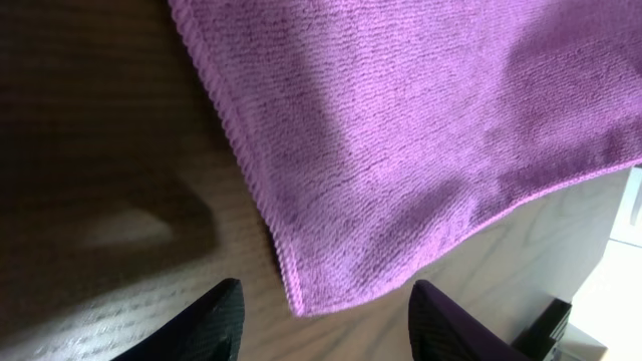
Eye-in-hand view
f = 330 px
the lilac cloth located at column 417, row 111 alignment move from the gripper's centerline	right by 1.7 inches, up by 1.4 inches
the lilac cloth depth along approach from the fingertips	3.1 inches
